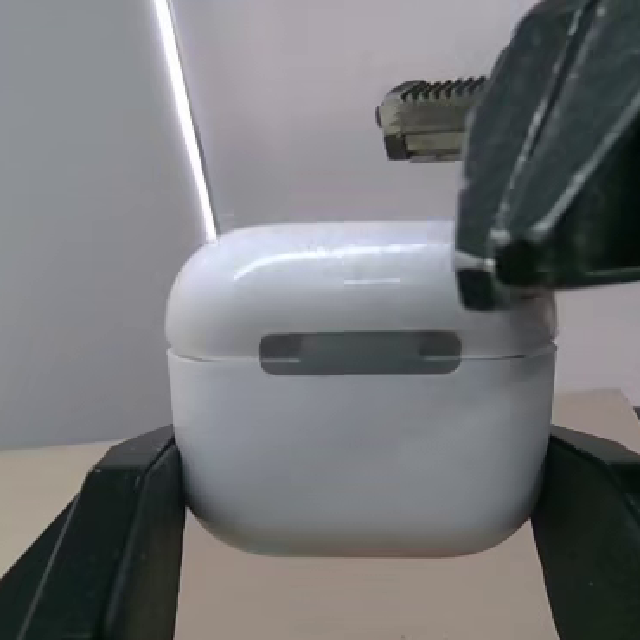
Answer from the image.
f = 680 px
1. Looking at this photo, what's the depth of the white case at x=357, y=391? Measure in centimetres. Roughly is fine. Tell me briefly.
From where the picture was taken, the white case at x=357, y=391 is about 8 centimetres away.
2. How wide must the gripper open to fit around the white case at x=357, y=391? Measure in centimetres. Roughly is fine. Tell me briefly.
In reality, the white case at x=357, y=391 is 5 centimetres wide.
